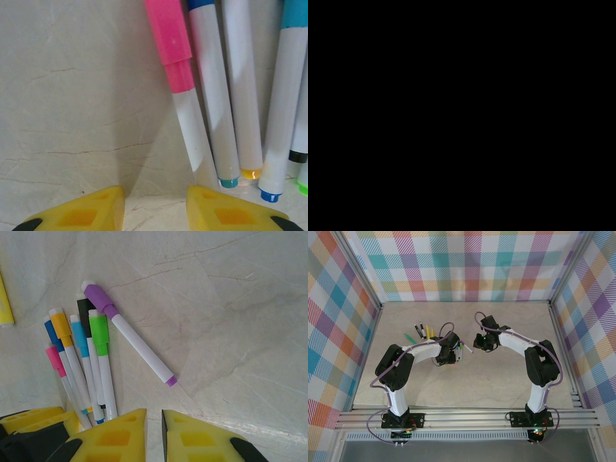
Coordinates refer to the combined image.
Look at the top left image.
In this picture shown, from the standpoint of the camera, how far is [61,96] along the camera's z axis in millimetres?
83

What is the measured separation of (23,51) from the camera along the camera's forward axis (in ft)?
0.255

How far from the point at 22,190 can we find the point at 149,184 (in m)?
0.057

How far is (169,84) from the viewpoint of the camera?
84 mm

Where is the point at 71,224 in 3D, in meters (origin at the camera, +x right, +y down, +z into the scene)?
(-0.028, 0.038, 0.070)

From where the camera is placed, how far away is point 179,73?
2.92 inches

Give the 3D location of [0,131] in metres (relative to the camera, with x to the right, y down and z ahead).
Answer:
(-0.063, 0.007, 0.084)

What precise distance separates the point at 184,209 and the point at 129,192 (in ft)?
0.092

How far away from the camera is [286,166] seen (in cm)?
8.9

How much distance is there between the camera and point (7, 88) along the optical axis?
0.080 metres

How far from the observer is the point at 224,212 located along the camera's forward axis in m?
0.070

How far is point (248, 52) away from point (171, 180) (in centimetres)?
6.3

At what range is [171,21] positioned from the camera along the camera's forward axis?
6.8 centimetres

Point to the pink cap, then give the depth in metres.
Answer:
(167, 28), 0.069 metres

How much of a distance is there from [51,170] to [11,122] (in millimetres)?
26
